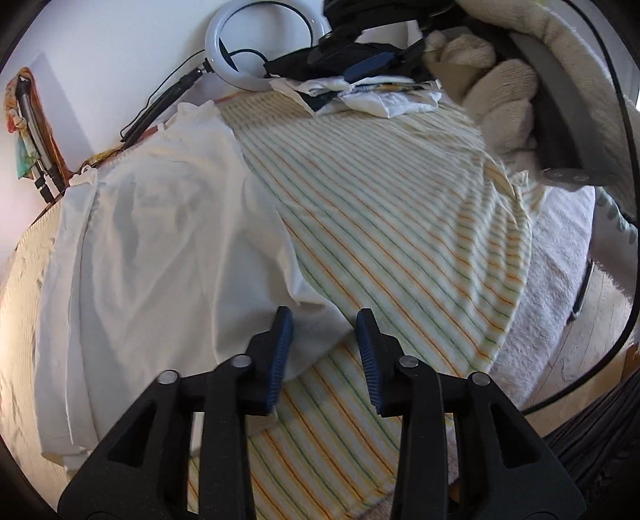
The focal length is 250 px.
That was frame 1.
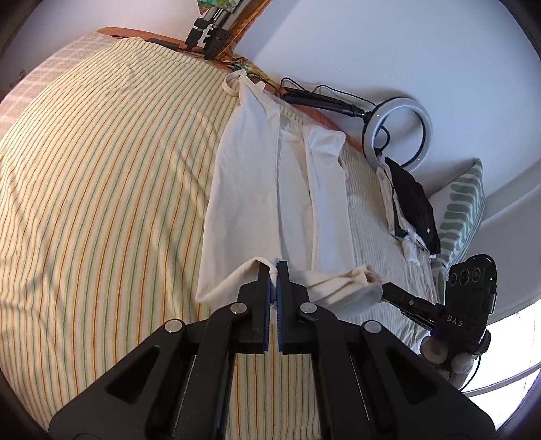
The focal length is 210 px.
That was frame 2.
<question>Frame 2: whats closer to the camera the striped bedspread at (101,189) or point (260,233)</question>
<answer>The striped bedspread at (101,189).</answer>
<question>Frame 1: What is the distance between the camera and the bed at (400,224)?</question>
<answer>16.4 centimeters.</answer>
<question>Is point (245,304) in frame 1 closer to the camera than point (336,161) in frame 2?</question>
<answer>Yes.</answer>
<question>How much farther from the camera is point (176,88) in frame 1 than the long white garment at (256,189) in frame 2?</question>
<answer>10.6 centimeters.</answer>
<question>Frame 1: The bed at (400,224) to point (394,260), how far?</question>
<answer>3.2 centimeters.</answer>
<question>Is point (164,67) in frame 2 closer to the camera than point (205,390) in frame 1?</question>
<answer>No.</answer>
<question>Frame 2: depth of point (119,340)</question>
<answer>10.0 centimeters.</answer>
